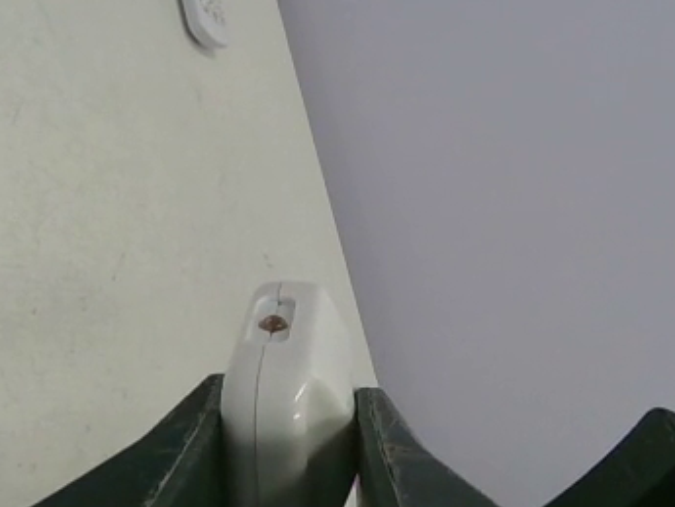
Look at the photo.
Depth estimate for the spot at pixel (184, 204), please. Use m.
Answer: Approximately 0.541 m.
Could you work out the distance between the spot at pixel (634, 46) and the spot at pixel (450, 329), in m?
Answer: Approximately 0.328 m.
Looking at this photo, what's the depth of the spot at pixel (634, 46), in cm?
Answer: Approximately 75.9 cm.
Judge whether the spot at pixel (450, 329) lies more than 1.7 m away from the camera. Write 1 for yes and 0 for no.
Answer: 0
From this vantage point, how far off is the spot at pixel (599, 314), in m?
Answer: Approximately 0.746 m.
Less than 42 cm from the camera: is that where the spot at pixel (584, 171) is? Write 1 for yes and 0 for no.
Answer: 0
